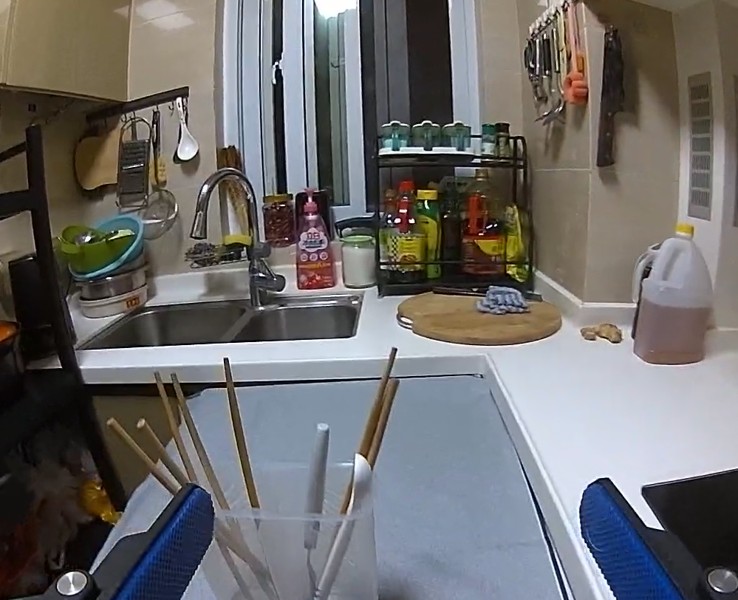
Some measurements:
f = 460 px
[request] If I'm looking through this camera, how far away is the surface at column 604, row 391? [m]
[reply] 0.595 m.
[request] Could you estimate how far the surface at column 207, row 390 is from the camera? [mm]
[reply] 786 mm.
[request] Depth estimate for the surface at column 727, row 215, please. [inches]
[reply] 24.9 in.
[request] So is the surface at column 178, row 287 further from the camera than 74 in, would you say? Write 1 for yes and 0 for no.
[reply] 0
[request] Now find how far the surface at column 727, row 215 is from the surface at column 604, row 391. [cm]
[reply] 43.4 cm.
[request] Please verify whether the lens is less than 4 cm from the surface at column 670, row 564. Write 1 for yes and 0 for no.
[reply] 0
